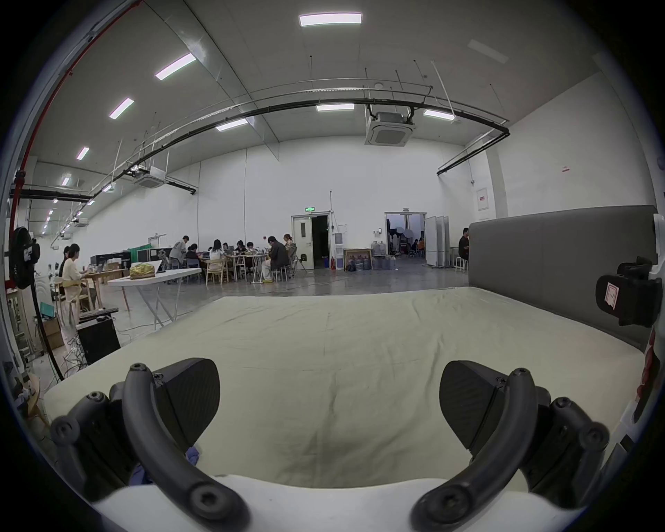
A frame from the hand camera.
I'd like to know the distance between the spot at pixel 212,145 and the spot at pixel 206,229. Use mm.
Somewhere around 3546 mm.
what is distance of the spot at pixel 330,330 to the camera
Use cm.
76.9 cm, roughly.
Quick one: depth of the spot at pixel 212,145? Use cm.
The depth is 594.4 cm.
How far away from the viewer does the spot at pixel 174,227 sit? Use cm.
It's 716.1 cm away.
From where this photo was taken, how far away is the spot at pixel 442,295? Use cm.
Approximately 115.8 cm.
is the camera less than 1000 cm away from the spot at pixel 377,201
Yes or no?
Yes
